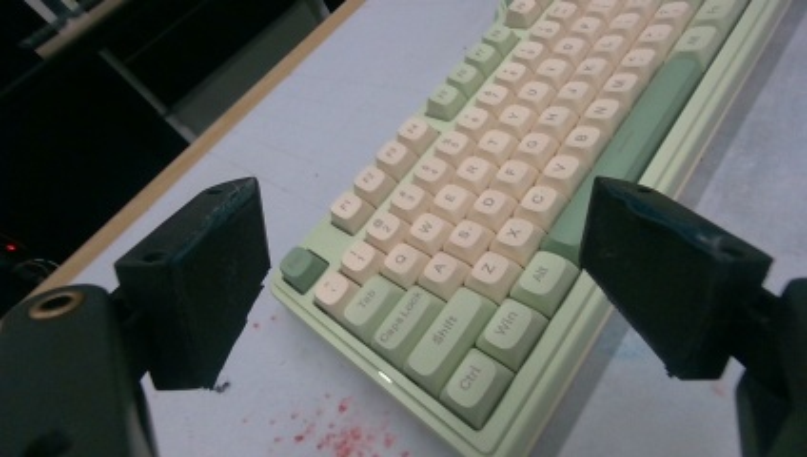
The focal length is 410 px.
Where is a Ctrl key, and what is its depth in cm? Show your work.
Location: (478, 385)
Edges: (459, 414), (492, 360)
Apparent size = √((492 - 459)² + (414 - 360)²) = 63 px
Physical size ≈ 2.1 cm
Depth = focal length · physical size / apparent size = 410 · 2.1 / 63 = 13.7 cm
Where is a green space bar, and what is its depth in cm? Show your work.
Location: (634, 143)
Edges: (608, 147), (642, 171)
Apparent size = √((642 - 608)² + (171 - 147)²) = 42 px
Physical size ≈ 1.7 cm
Depth = focal length · physical size / apparent size = 410 · 1.7 / 42 = 16.6 cm
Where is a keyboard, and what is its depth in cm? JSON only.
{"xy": [433, 278], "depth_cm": 17.1}
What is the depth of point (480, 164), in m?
0.199
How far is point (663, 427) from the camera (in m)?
0.136
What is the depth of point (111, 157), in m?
1.459
